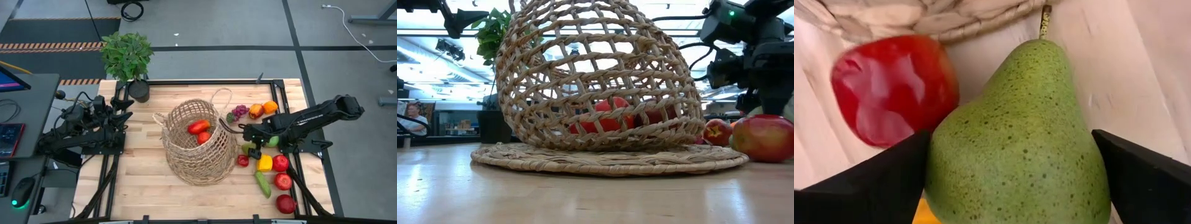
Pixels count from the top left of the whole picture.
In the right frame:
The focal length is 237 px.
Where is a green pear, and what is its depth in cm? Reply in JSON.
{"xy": [1019, 148], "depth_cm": 7.4}
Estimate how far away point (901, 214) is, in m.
0.076
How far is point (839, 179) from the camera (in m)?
0.061
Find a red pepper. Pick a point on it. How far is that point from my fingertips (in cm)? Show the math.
Where the fingertips would meet: at (1015, 137), depth ≈ 10.9 cm
Red pepper: at (893, 88), depth ≈ 11.2 cm
Ahead = object depth - fingertip depth = 11.2 - 10.9 = 0.3 cm
Right of the fingertips ≈ -5.8 cm
Down from the fingertips ≈ -2.2 cm
Total distance = sqrt(ahead^2 + right^2 + down^2) = sqrt(0.3^2 + (-5.8)^2 + (-2.2)^2) = 6.2 cm
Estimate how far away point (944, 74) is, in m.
0.122
